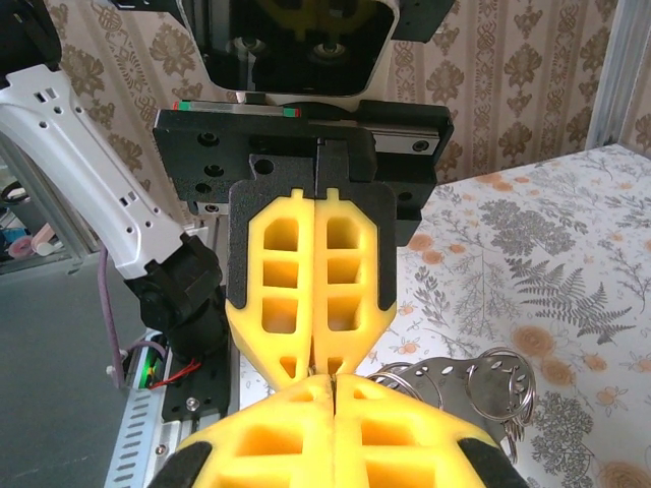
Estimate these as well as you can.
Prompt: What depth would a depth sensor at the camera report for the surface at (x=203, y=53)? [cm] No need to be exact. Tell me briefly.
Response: Approximately 11 centimetres.

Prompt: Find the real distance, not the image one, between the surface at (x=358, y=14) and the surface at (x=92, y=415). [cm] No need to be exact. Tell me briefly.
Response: Just about 51 centimetres.

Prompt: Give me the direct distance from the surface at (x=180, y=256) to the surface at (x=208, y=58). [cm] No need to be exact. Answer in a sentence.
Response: It comes to 33 centimetres.

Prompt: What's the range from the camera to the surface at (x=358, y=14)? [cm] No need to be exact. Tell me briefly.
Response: 9 centimetres.

